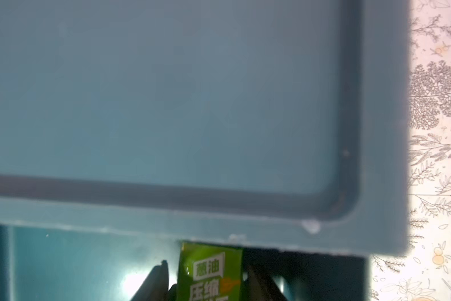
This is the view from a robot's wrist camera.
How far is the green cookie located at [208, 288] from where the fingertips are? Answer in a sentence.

The gap from the gripper tips to the green cookie located at [208, 288] is around 1.0 cm.

